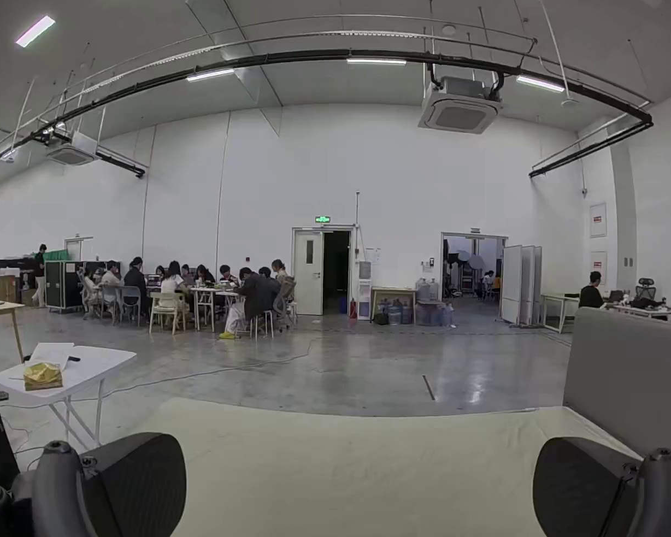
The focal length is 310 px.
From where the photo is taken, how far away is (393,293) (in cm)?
666.7

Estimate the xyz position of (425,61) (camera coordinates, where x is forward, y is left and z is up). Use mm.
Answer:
(3101, -1017, 2510)

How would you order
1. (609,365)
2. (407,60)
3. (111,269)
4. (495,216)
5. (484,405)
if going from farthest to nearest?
(495,216) > (111,269) > (407,60) > (484,405) > (609,365)

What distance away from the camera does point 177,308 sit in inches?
197.24

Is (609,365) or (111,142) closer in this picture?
(609,365)

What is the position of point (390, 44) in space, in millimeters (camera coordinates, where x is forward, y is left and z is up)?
(4678, -904, 4111)

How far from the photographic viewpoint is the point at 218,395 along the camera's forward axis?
2.562 metres

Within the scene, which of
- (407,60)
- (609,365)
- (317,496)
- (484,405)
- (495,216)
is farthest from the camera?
(495,216)

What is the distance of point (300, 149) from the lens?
24.316 ft

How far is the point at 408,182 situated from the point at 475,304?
3.736 meters

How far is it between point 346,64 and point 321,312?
222.79 inches

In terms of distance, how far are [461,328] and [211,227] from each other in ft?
21.140

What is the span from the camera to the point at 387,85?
20.719 ft

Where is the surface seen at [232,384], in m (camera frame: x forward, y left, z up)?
(2.833, 1.038, -1.132)

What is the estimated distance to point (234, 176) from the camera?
7.539 meters

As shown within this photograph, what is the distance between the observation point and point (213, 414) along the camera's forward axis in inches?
47.96

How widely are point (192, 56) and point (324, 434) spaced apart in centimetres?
668.3

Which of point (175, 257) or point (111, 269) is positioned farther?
point (175, 257)

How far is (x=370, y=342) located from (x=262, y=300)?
1.868m

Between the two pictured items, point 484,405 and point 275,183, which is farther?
point 275,183

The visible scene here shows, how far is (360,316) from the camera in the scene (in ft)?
23.165

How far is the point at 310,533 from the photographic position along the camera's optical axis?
574 mm

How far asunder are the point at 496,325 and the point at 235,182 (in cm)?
717.2
